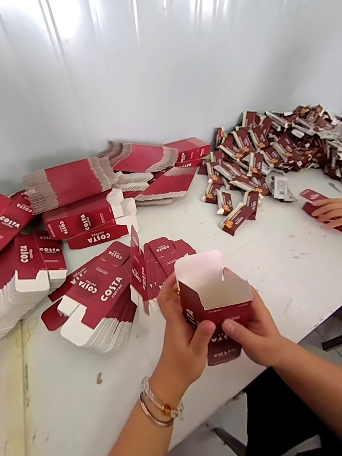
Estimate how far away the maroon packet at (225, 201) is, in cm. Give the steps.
Edge pixels: (224, 191), (225, 216)
Actual span ≈ 8.2 cm
Span in pixels = √((225 - 224)² + (216 - 191)²) = 25 px
Focal length ≈ 200 px
Depth = focal length × actual span / span in pixels = 200 × 8.2 / 25 = 65.6 cm
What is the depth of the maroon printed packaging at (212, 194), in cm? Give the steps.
Edge pixels: (214, 183), (208, 203)
Actual span ≈ 7.5 cm
Span in pixels = √((214 - 208)² + (203 - 183)²) = 21 px
Depth = focal length × actual span / span in pixels = 200 × 7.5 / 21 = 71.4 cm
